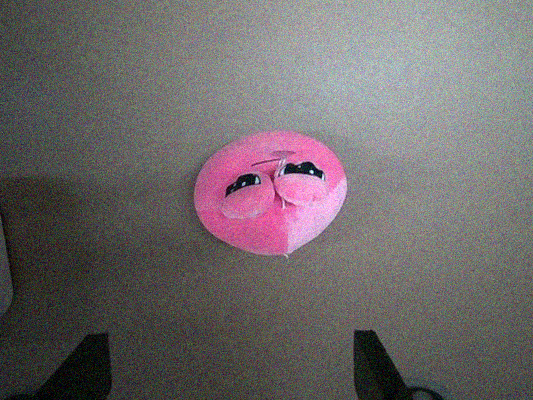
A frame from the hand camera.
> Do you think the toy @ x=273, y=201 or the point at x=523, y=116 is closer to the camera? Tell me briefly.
The toy @ x=273, y=201 is closer.
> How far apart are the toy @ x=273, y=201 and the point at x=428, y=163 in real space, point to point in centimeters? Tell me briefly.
Approximately 26.9 centimeters.
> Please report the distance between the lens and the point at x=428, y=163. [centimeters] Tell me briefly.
I'd estimate 58.5 centimeters.
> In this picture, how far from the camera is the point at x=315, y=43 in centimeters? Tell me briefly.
Close to 55.7 centimeters.
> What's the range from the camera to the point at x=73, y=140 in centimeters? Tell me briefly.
Somewhere near 58.6 centimeters.
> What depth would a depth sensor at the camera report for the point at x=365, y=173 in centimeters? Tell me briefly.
It's 58.9 centimeters away.
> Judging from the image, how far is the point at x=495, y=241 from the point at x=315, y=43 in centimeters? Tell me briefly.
Roughly 38.5 centimeters.
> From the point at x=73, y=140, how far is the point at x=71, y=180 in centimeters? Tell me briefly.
Looks like 5.8 centimeters.
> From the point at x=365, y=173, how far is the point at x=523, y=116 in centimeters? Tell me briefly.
Estimated: 23.1 centimeters.
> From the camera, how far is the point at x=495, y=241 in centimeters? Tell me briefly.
It's about 60.4 centimeters away.
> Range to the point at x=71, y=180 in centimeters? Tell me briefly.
Depth: 59.7 centimeters.
